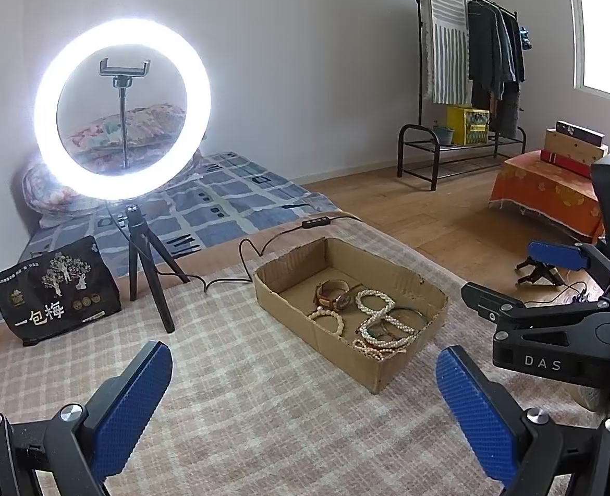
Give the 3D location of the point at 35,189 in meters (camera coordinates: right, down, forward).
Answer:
(-0.943, -0.213, 0.819)

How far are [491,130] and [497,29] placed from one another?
843mm

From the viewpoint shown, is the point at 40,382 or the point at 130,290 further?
the point at 130,290

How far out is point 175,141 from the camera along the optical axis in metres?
0.413

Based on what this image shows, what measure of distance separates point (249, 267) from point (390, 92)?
1.942 m

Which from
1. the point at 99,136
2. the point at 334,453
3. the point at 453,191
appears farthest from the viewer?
the point at 453,191

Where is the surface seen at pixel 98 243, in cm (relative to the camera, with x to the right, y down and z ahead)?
(-58.0, -1.6, 77.1)

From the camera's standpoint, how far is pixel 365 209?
1.642 metres

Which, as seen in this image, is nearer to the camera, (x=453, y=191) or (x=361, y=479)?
(x=361, y=479)

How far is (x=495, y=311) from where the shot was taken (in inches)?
6.69

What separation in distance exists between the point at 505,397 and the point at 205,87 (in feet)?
1.509

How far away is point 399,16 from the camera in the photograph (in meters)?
1.777

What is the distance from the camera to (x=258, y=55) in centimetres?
151.0

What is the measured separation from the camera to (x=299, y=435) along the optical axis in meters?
0.308

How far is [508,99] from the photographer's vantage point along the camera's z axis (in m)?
1.905

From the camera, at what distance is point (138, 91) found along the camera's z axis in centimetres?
129.0

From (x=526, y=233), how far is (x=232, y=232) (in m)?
1.417

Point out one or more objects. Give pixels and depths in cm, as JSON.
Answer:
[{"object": "black bag", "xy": [55, 290], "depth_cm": 42.4}]
